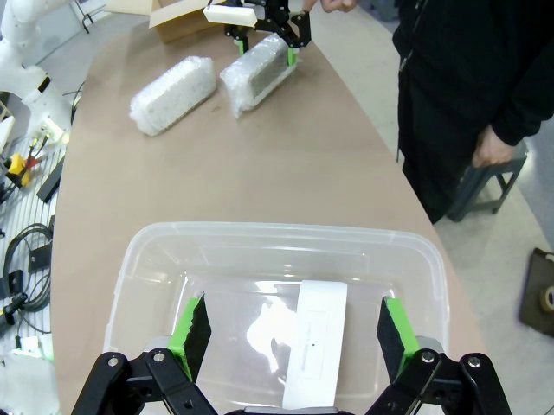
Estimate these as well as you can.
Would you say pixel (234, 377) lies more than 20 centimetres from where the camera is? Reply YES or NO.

YES

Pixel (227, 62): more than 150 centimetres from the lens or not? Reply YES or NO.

NO

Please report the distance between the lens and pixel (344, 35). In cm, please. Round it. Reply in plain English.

It's about 210 centimetres away.

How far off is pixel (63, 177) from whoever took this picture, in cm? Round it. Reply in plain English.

Estimated at 54 centimetres.

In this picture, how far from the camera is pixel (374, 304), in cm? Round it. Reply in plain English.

Pixel (374, 304) sits about 36 centimetres away.

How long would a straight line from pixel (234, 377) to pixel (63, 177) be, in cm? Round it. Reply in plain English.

It comes to 52 centimetres.

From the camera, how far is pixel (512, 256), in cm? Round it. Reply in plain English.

Estimated at 117 centimetres.

